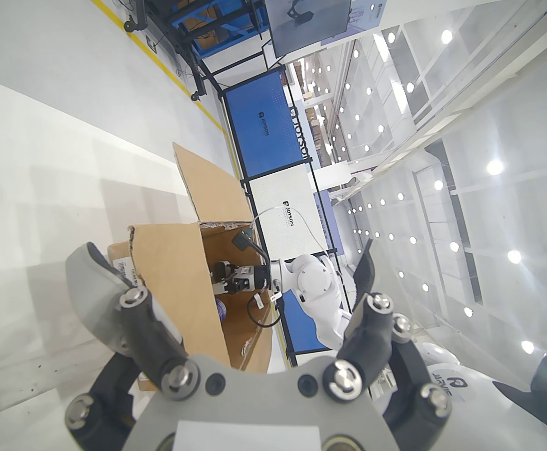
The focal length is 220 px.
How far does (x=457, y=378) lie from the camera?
39.7 cm

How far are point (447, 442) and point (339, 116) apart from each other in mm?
7197

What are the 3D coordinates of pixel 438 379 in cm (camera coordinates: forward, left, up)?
(40.3, -32.6, -30.4)

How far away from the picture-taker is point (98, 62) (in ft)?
3.802

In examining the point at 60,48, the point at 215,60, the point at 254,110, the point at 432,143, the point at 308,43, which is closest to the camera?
the point at 60,48

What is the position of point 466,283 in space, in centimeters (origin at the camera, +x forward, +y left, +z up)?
(437.2, -398.6, -119.6)

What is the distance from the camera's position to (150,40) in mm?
1841

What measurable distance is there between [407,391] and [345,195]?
6.766 metres

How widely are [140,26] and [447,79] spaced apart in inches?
172.59

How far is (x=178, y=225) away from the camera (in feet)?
0.784

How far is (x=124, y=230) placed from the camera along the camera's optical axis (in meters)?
0.349

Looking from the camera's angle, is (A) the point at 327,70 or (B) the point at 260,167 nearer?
(B) the point at 260,167

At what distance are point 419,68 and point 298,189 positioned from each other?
10.458ft

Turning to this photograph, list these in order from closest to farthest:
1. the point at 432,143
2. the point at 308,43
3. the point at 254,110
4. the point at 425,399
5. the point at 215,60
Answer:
the point at 425,399
the point at 308,43
the point at 215,60
the point at 254,110
the point at 432,143

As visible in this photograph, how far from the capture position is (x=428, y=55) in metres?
3.591

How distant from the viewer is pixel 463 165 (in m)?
3.984

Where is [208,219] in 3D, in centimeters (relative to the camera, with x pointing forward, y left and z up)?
(31.7, 9.7, 0.9)

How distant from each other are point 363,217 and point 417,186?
6.008 ft

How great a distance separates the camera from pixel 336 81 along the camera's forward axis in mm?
5699

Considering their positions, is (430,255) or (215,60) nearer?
(215,60)

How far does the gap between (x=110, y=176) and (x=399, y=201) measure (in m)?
6.568

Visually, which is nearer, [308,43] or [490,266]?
[308,43]

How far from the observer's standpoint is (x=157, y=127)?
1.608m
